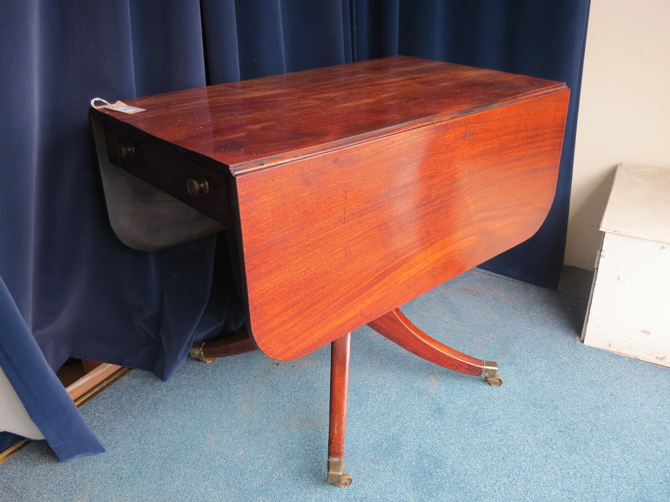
sensor-to-paper auction tag distance:
1.7 metres
camera-to-surface at (254, 194) distance:
1.4 metres
viewer distance to the table drawer:
1.6 metres
the surface at (639, 237) vs the surface at (298, 309) farther:
the surface at (639, 237)
depth reading for the surface at (47, 136):
1.8 metres
